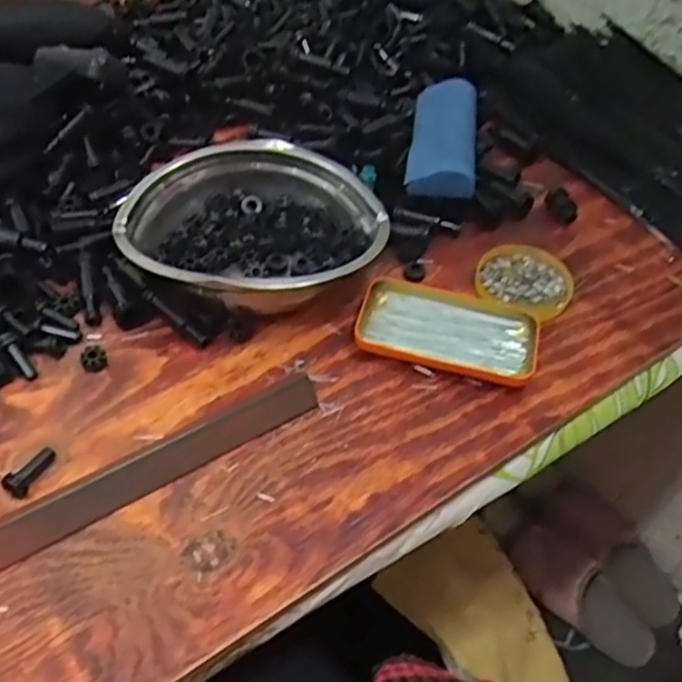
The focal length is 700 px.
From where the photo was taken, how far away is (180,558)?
44.9 centimetres

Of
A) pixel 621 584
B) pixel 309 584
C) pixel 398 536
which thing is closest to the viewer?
pixel 309 584

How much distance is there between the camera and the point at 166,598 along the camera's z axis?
0.433 metres

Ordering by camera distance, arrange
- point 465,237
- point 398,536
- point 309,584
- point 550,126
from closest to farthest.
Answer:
point 309,584 → point 398,536 → point 465,237 → point 550,126

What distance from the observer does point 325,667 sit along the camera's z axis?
54.7cm

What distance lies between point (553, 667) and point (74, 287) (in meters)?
0.915

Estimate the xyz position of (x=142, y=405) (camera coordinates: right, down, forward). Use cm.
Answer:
(-14.8, 4.8, 52.4)

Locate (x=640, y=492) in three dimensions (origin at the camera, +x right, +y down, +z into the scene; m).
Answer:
(0.523, 0.263, 1.223)

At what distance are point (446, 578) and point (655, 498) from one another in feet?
1.429

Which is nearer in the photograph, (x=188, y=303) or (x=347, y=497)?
(x=347, y=497)

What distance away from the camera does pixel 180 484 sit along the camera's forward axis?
0.486 meters

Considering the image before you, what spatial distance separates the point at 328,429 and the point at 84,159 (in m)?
0.383

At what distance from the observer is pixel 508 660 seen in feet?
3.361

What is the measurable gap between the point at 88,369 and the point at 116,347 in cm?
3.0

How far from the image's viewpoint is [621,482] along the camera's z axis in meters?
1.230

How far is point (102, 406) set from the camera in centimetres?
52.1

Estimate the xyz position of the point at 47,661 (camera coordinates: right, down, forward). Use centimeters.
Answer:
(-17.0, 18.6, 40.6)

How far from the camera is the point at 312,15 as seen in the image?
0.835 m

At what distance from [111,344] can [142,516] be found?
0.156 metres

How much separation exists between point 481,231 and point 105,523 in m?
0.436

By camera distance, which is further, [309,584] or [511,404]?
[511,404]

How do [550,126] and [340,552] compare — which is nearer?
[340,552]

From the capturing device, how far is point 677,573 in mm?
1264
